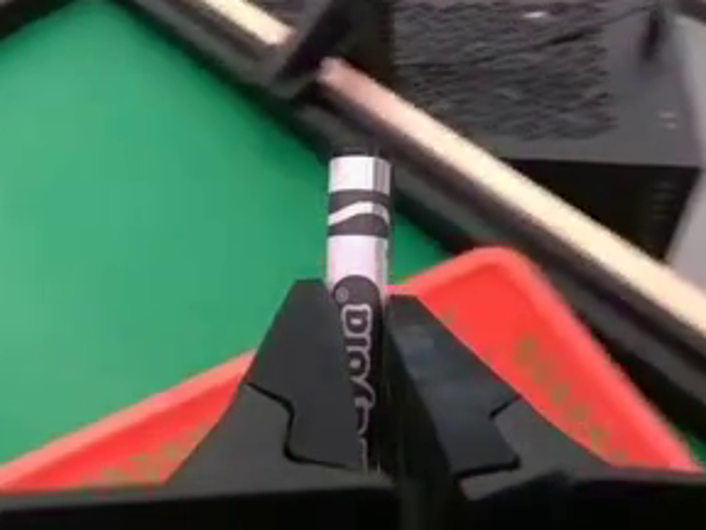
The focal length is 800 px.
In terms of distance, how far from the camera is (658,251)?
0.74 metres

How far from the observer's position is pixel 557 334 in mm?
199

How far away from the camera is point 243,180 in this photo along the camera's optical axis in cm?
30.8

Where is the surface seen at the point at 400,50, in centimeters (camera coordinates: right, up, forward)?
(4.4, 20.4, 74.9)

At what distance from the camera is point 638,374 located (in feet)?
0.79

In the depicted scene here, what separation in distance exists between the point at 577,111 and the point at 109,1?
1.464ft

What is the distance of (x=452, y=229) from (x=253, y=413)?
0.22 m

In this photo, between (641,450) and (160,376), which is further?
(160,376)

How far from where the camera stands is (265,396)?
0.07 metres

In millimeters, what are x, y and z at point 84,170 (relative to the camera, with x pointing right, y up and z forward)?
(-109, 38, 313)

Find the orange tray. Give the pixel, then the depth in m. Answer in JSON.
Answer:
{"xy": [547, 344], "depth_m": 0.202}

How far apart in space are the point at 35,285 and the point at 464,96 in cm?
50.4

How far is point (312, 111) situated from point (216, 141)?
0.134ft

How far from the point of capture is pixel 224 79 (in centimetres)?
33.6

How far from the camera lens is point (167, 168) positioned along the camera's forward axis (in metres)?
0.31

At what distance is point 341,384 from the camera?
7.8 centimetres

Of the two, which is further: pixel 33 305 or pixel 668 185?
pixel 668 185

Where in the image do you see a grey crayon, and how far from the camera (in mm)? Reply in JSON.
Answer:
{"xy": [356, 234], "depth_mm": 110}

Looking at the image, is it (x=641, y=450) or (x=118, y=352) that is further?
(x=118, y=352)
